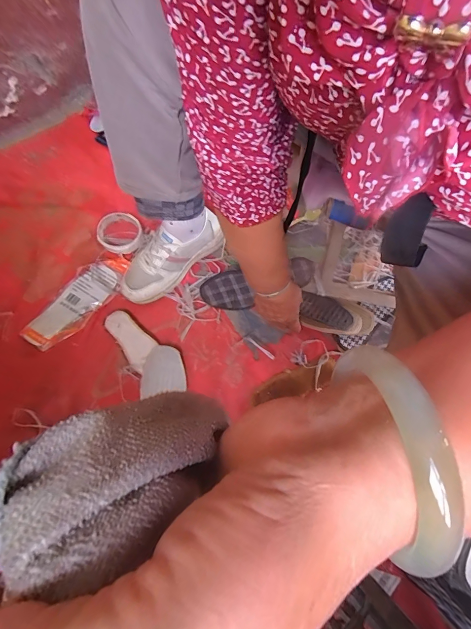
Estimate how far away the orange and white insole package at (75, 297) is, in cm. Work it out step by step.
Edge pixels: (33, 346), (124, 257)
Real size ≈ 24.3 cm
Size in pixels = √((124 - 33)² + (346 - 257)²) = 127 px
Focal length ≈ 320 px
Depth = focal length × real size / size in pixels = 320 × 24.3 / 127 = 61.2 cm
